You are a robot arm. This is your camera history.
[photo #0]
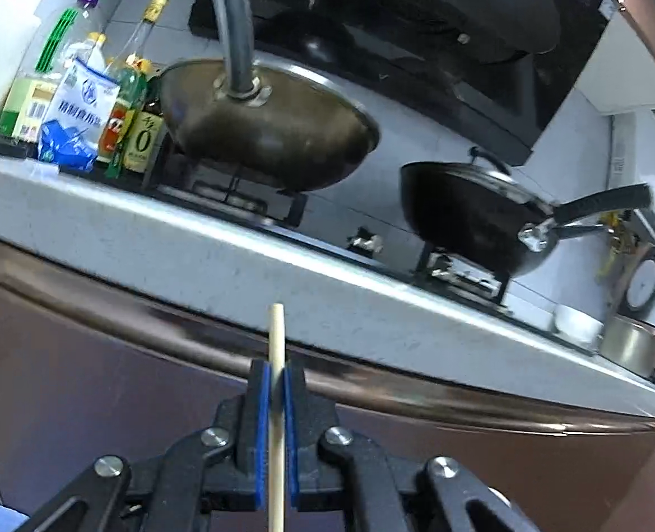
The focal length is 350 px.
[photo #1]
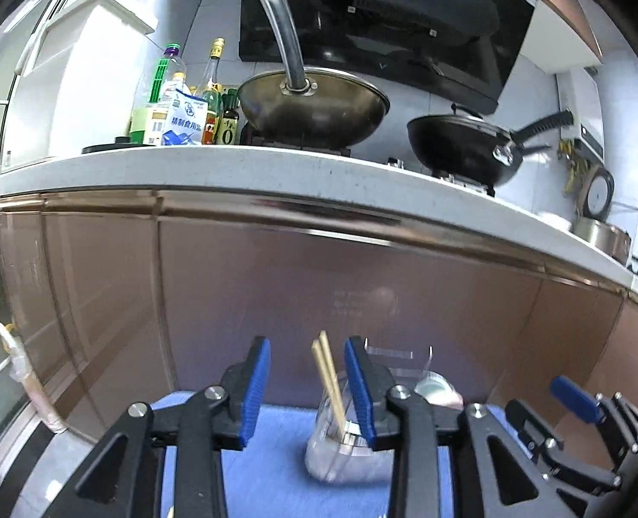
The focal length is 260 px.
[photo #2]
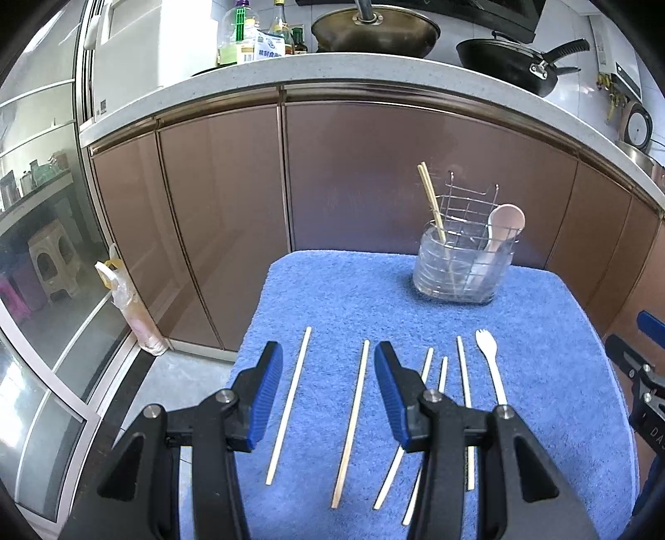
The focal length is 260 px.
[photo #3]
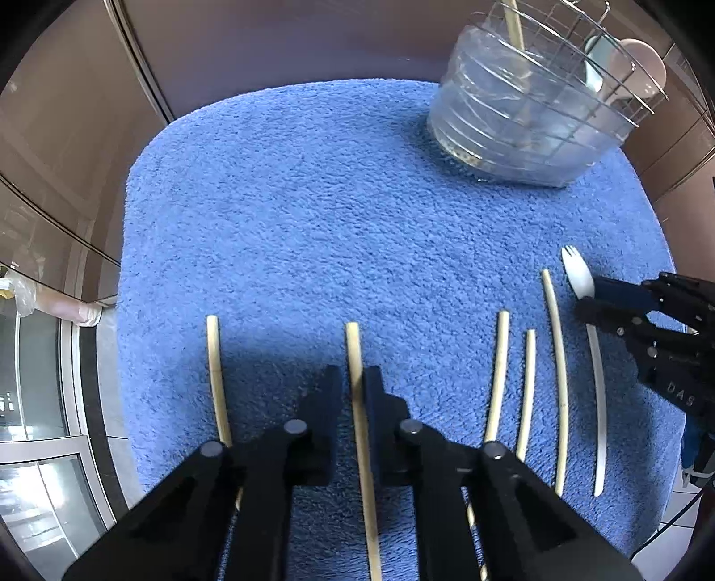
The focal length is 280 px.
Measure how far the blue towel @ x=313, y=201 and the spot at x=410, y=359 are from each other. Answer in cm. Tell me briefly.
About 9.9cm apart.

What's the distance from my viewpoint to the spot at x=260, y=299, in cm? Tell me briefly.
13.1cm or so.

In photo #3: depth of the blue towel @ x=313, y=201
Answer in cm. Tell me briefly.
Close to 14.5cm.

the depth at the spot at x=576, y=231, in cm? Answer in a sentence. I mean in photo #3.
The camera is 15.4cm from the spot at x=576, y=231.

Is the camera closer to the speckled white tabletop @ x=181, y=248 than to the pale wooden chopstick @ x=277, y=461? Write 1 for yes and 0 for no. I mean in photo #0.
0

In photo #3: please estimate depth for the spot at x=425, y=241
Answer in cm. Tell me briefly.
Close to 14.3cm.

